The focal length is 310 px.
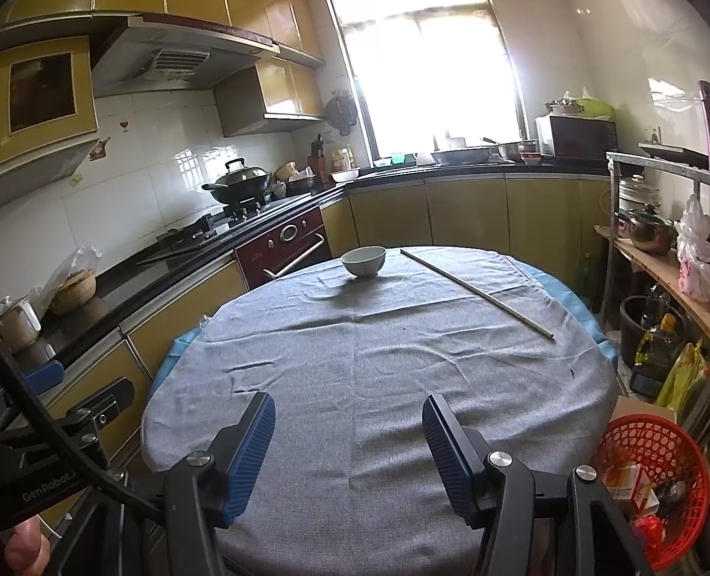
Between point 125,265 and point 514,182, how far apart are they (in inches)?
71.02

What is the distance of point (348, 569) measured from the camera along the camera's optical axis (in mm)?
188

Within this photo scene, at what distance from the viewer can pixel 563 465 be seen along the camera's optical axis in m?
0.224

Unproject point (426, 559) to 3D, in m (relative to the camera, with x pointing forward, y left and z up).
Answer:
(0.185, -0.065, -0.232)

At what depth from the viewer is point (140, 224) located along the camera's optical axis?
1060 millimetres

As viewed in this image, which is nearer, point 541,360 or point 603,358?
point 603,358

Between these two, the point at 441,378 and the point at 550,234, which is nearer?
the point at 441,378

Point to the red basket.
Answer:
(655, 485)

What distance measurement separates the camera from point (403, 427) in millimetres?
337

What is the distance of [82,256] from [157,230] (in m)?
0.490

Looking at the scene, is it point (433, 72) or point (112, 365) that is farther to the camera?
point (433, 72)

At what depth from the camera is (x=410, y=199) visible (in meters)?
1.581

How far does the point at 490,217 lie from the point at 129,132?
1763mm

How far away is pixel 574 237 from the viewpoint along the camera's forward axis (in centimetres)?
131.8

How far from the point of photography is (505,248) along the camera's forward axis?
1494mm

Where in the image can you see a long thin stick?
(477,292)

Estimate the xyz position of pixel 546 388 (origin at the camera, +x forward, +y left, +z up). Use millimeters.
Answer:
(330, -250, -124)

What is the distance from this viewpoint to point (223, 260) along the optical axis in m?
0.832

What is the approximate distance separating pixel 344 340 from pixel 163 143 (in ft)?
4.333
